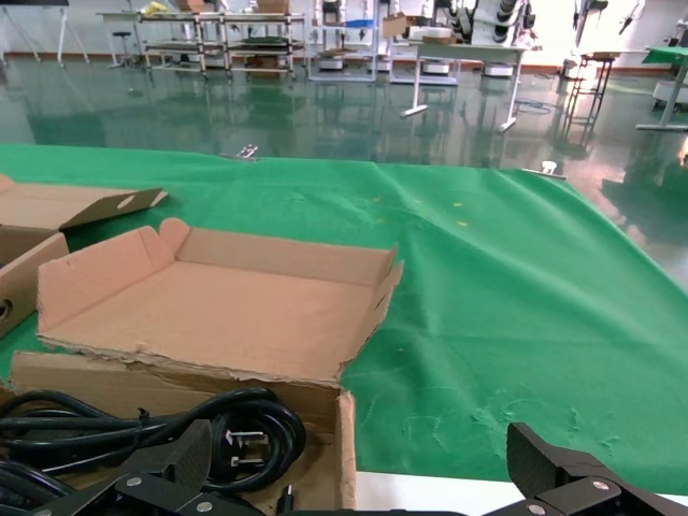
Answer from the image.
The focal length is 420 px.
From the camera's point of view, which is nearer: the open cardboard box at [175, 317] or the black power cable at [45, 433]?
black power cable

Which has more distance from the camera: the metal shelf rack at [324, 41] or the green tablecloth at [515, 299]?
metal shelf rack

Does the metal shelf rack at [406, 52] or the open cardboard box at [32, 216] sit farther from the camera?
metal shelf rack

